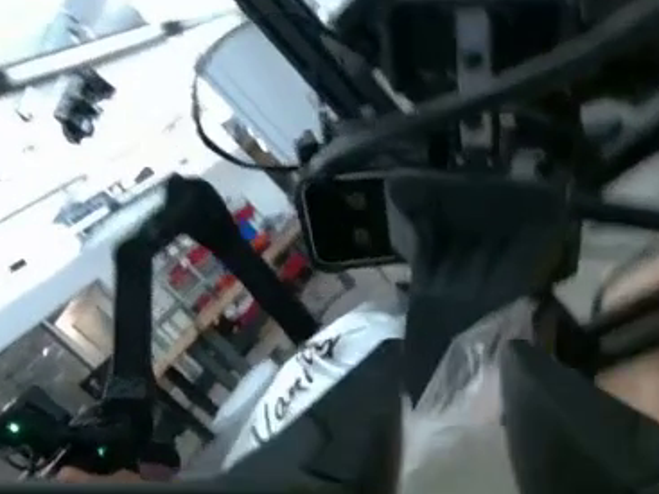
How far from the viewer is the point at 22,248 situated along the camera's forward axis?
4505 millimetres

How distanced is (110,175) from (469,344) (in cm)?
502.9

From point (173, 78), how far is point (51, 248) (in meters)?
1.57

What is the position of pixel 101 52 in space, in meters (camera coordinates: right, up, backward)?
(-1.323, 1.136, -3.630)

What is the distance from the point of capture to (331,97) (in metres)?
0.50

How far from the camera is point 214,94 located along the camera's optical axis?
175.38 inches

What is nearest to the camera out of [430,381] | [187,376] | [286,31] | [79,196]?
[430,381]

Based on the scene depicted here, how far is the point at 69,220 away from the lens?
15.516 feet

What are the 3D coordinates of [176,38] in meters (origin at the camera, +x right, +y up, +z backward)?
(-1.060, 1.467, -4.308)

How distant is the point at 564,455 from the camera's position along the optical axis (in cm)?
7.1

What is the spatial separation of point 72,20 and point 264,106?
1290mm

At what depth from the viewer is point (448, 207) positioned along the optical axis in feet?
0.62

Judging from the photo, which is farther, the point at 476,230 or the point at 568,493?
the point at 476,230

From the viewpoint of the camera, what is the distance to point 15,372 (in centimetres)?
415.6

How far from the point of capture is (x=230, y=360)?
3451 millimetres

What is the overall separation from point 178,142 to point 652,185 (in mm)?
4550

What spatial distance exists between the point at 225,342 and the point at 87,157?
7.186 feet

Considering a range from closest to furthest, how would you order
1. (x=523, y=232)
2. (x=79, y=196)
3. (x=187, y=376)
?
(x=523, y=232), (x=187, y=376), (x=79, y=196)

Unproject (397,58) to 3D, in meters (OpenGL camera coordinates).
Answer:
(0.024, 0.064, -0.199)

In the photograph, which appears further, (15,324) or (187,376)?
(15,324)

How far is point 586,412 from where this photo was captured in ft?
0.23

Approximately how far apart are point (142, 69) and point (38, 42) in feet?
2.78

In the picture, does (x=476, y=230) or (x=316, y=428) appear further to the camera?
(x=476, y=230)
